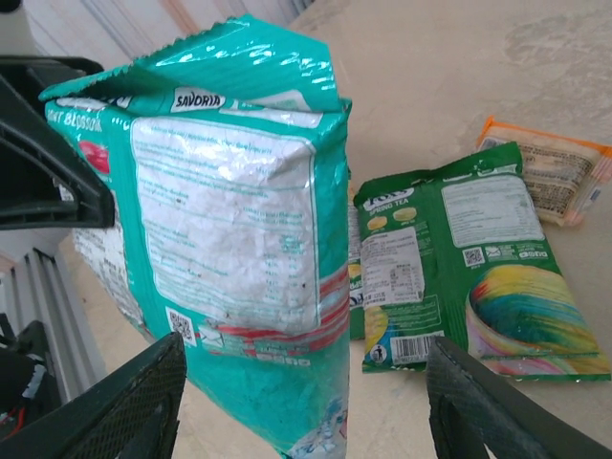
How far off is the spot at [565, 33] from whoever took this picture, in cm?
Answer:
37.4 cm
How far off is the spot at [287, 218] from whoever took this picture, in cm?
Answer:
8.9 cm
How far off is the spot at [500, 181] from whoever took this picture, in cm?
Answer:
27.6 cm
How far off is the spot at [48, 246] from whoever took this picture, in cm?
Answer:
67.2 cm
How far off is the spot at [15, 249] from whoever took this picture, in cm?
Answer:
64.8 cm
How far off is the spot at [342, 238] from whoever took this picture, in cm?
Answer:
9.6 cm
